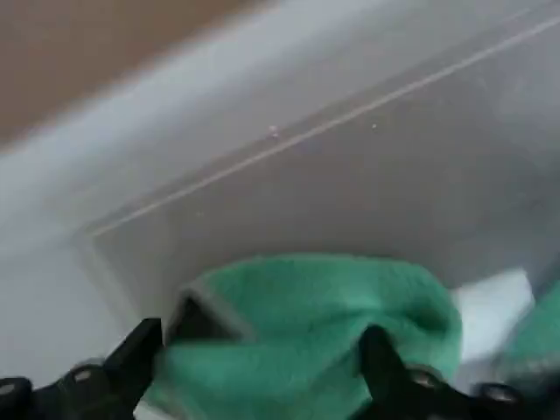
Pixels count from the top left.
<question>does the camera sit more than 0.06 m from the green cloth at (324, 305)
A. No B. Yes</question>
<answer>B</answer>
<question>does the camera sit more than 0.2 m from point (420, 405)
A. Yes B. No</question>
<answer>B</answer>
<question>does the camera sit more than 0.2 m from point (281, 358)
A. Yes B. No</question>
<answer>B</answer>
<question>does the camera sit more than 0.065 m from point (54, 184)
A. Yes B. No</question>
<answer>A</answer>
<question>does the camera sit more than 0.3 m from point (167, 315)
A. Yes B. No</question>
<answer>B</answer>
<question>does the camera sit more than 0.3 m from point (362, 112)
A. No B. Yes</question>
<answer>A</answer>
